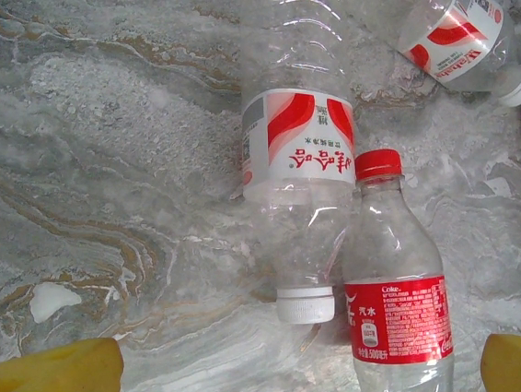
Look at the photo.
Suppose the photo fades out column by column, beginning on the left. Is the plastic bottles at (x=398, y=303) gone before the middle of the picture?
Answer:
no
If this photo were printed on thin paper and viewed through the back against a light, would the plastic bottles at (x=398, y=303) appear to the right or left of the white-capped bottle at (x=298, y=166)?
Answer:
left
